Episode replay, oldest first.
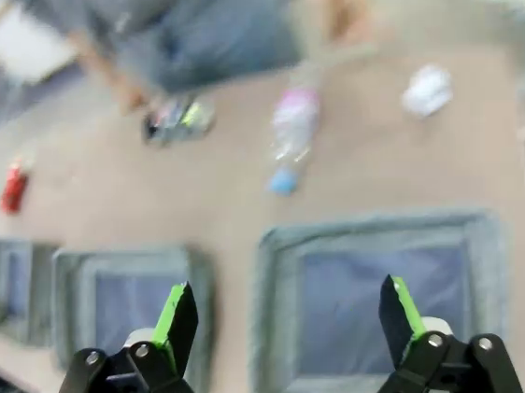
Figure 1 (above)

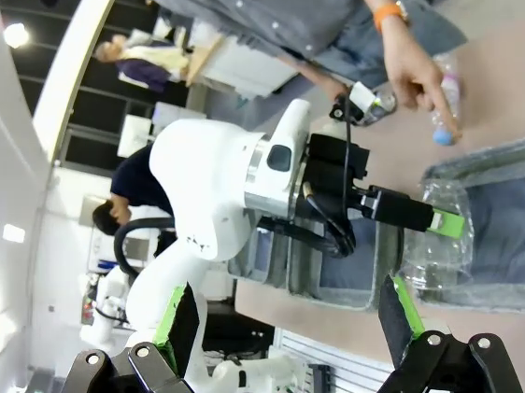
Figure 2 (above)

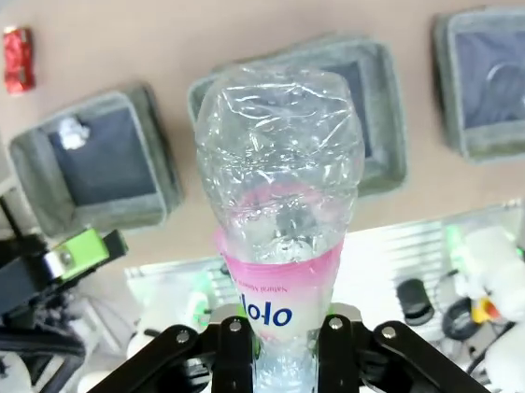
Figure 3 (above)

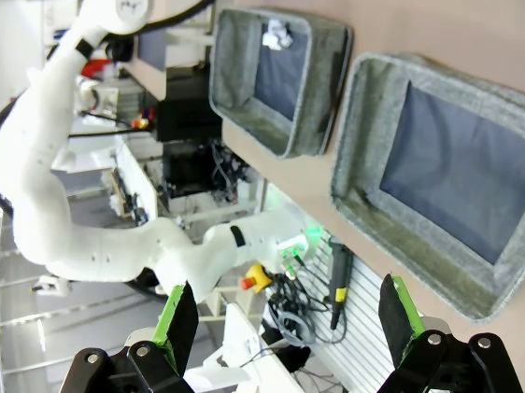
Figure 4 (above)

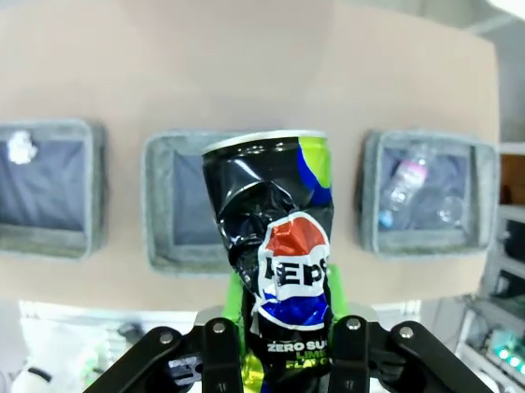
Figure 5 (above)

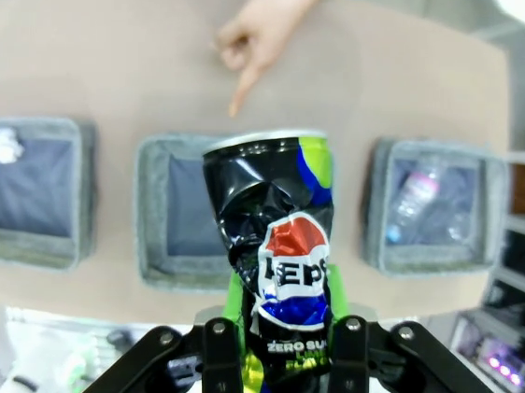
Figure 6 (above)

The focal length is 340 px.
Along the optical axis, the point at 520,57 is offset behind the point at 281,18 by 1.318 m.
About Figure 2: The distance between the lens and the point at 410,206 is 0.293 m.
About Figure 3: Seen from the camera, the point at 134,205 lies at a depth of 0.602 m.
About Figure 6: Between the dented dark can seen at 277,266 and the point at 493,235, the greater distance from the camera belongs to the point at 493,235.
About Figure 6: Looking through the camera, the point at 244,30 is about 0.358 m away.
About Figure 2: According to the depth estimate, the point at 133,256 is 5.800 m from the camera.
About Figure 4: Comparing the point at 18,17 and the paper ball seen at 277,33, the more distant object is the point at 18,17.
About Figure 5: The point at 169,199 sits 0.566 m from the camera.
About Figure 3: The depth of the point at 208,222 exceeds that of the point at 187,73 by 0.109 m.
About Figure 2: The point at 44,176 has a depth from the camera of 4.865 m.
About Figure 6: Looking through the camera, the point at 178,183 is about 0.524 m away.
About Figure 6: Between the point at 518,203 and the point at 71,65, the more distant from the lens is the point at 518,203.
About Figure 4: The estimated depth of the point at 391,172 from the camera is 0.461 m.
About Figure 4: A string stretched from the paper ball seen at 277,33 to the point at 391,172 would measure 0.317 m.
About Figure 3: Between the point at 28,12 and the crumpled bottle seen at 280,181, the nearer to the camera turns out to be the crumpled bottle seen at 280,181.
